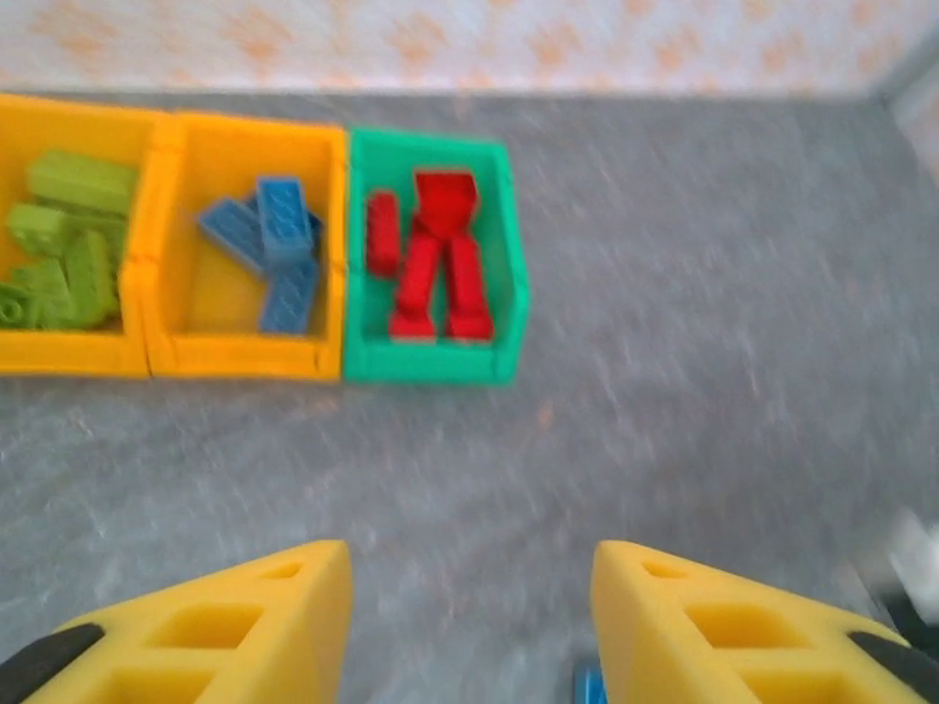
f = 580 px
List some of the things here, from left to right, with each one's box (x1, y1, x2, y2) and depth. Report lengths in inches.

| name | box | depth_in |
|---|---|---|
| yellow plastic bin | [0, 95, 170, 375] | 15.3 |
| green toy block | [6, 202, 70, 257] | 15.3 |
| green toy block | [12, 258, 78, 330] | 15.5 |
| green toy block | [28, 150, 138, 214] | 15.6 |
| green toy block | [63, 230, 119, 329] | 15.5 |
| yellow plastic bin | [135, 113, 348, 380] | 16.5 |
| blue toy block | [198, 198, 267, 276] | 16.9 |
| blue toy block | [257, 177, 313, 265] | 16.2 |
| blue toy block | [260, 258, 318, 334] | 16.4 |
| green plastic bin | [343, 129, 530, 384] | 17.2 |
| red toy block | [367, 191, 401, 279] | 17.4 |
| red toy block | [389, 309, 436, 340] | 16.2 |
| red toy block | [395, 235, 443, 314] | 16.9 |
| red toy block | [415, 170, 478, 238] | 17.5 |
| red toy block | [446, 235, 487, 314] | 17.4 |
| red toy block | [446, 311, 494, 342] | 16.6 |

